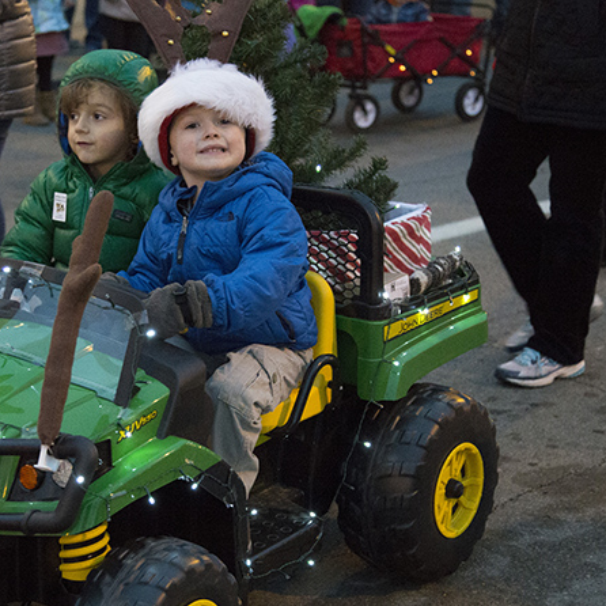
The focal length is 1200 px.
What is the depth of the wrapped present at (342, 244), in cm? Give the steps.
Edge pixels: (311, 268), (431, 226)
True span ≈ 36.6 cm
Span in the image = √((431 - 311)² + (268 - 226)²) = 127 px
Depth = focal length · true span / span in the image = 1200 · 36.6 / 127 = 345.8 cm
